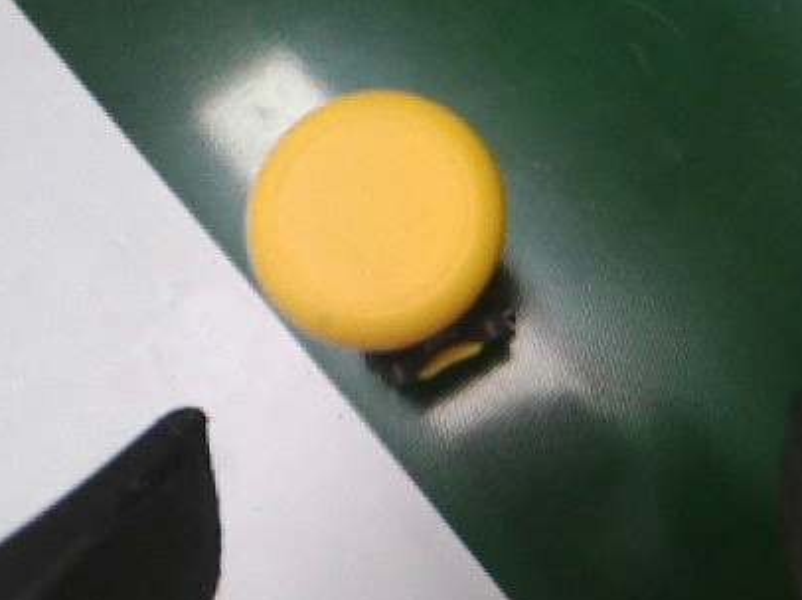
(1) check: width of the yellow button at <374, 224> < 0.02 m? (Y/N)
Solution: N
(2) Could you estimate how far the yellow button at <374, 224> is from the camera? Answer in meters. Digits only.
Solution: 0.148
